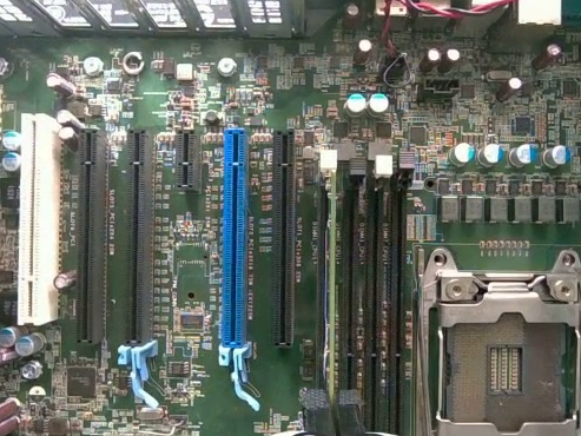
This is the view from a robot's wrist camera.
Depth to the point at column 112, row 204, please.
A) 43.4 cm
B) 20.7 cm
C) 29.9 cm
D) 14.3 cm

B) 20.7 cm

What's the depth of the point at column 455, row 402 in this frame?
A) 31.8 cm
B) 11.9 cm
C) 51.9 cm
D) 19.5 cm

D) 19.5 cm

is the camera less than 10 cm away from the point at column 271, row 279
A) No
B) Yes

A) No

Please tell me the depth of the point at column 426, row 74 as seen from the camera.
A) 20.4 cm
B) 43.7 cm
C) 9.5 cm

A) 20.4 cm

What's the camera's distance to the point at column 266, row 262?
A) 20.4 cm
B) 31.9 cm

A) 20.4 cm

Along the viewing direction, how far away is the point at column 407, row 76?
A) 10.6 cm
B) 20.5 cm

B) 20.5 cm

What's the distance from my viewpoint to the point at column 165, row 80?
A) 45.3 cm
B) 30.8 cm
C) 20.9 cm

C) 20.9 cm

